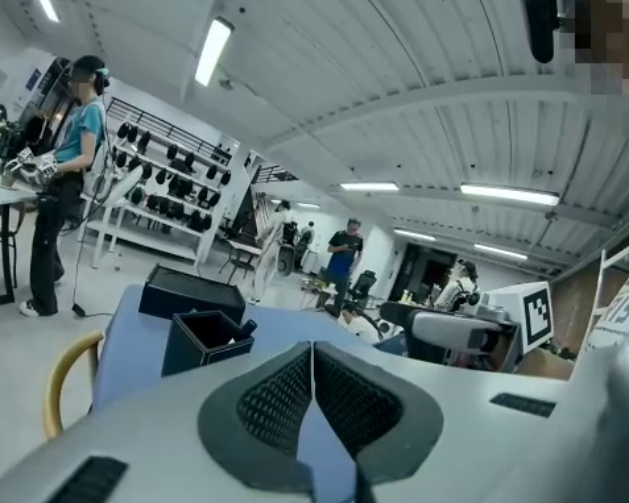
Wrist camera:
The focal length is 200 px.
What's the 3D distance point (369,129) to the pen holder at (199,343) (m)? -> It comes to 2.973 meters.
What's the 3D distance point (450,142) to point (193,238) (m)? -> It comes to 4.702 meters.
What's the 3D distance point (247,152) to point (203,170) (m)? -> It comes to 1.077 meters.
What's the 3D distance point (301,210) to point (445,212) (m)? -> It comes to 3.557 meters.
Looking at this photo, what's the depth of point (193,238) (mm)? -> The camera is 3791 millimeters from point (193,238).
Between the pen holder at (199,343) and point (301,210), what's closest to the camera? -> the pen holder at (199,343)
